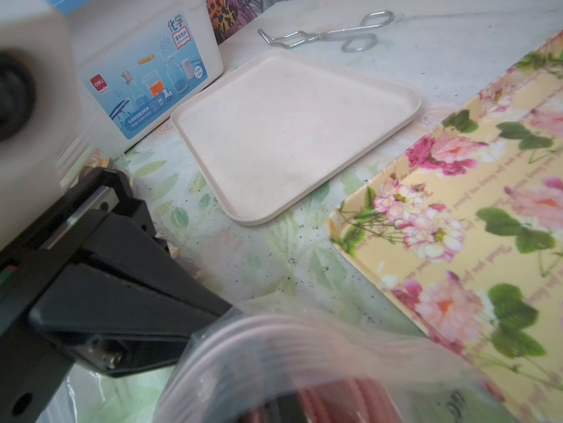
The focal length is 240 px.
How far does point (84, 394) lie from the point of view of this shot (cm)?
Around 15.9 centimetres.
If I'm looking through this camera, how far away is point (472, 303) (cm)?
Around 14.7 centimetres.
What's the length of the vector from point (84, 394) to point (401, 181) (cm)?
Around 29.5 centimetres.
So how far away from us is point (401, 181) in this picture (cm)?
Around 21.0 centimetres.
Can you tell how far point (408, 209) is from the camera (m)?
Around 0.192 metres.
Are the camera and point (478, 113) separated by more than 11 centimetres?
Yes.
